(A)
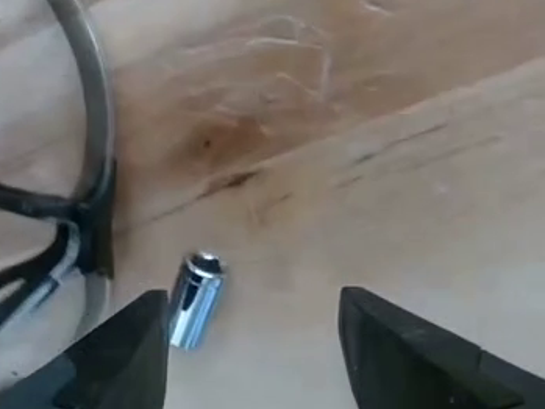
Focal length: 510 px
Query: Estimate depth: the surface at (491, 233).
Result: 11.9 cm
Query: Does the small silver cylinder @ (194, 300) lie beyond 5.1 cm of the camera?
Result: yes
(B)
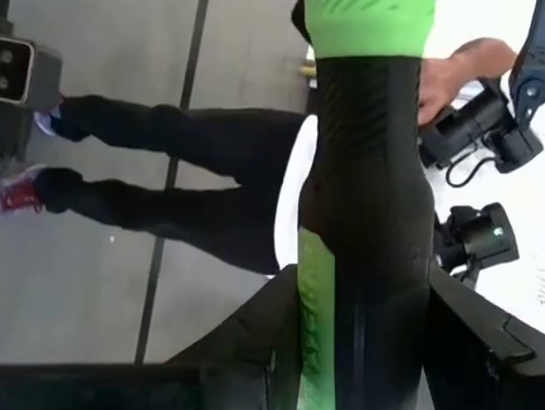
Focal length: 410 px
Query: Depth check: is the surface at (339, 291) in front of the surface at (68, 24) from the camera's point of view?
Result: yes
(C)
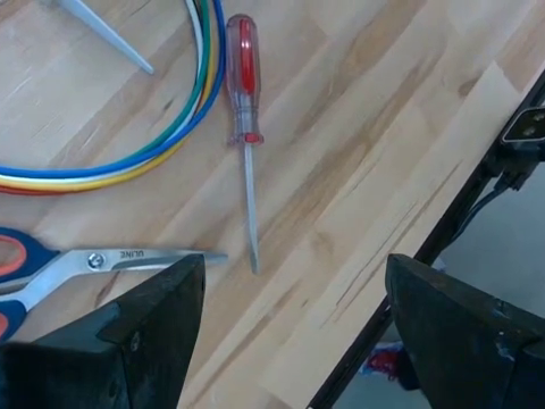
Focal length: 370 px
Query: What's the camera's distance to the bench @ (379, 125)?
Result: 32.1 cm
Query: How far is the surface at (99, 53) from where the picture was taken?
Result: 25.2 cm
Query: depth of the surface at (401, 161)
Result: 32.9 cm
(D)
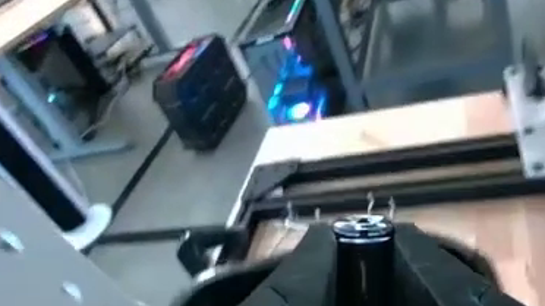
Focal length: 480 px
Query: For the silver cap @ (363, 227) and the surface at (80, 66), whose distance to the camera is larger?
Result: the surface at (80, 66)
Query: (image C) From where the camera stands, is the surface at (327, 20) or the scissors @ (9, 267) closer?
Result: the scissors @ (9, 267)
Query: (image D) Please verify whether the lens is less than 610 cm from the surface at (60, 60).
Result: yes
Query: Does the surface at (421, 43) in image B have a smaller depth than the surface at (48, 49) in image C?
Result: yes
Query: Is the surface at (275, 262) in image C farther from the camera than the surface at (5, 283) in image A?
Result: yes
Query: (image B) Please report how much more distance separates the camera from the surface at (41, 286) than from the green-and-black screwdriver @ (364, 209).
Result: 135.2 cm
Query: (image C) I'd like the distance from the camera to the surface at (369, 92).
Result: 31.7 cm
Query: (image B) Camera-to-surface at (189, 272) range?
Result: 221.9 cm
